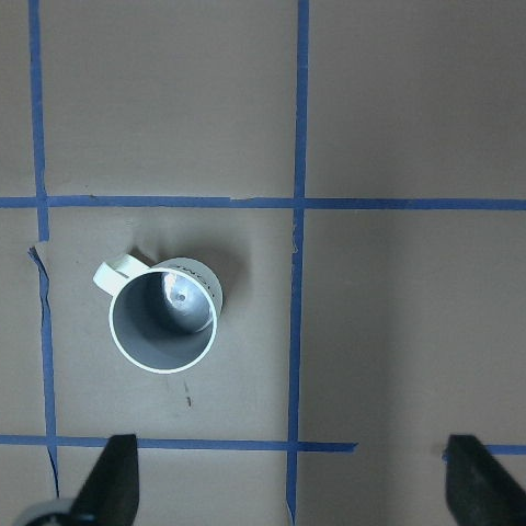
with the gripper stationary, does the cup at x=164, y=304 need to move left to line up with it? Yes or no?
no

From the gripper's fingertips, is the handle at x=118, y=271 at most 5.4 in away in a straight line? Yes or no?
no

